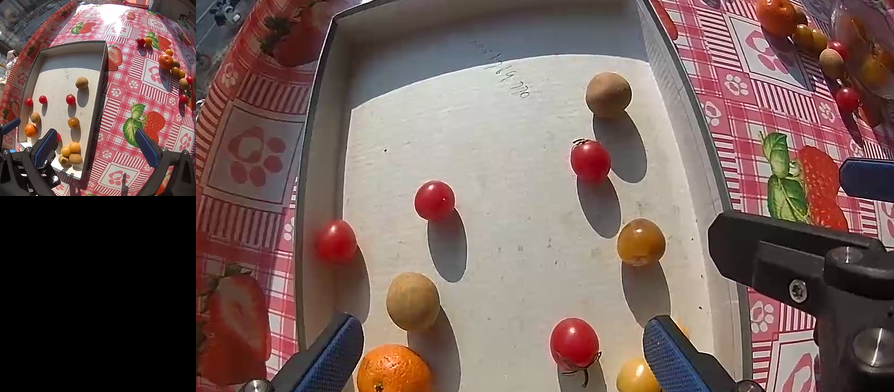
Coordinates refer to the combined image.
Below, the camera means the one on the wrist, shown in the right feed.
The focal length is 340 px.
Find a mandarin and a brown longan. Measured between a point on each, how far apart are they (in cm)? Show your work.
Mandarin: pixel (395, 380), depth ≈ 13.2 cm
Brown longan: pixel (413, 301), depth ≈ 14.5 cm
Offset across the image ≈ 3.5 cm
Depth offset = 14.5 − 13.2 = 1.3 cm
Distance = √(offset across the image² + depth offset²) = √(3.5² + 1.3²) = 3.7 cm
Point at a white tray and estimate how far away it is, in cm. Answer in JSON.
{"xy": [517, 209], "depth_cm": 17.1}
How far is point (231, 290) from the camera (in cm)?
17.2
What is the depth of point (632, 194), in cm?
16.6
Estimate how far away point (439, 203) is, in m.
0.16
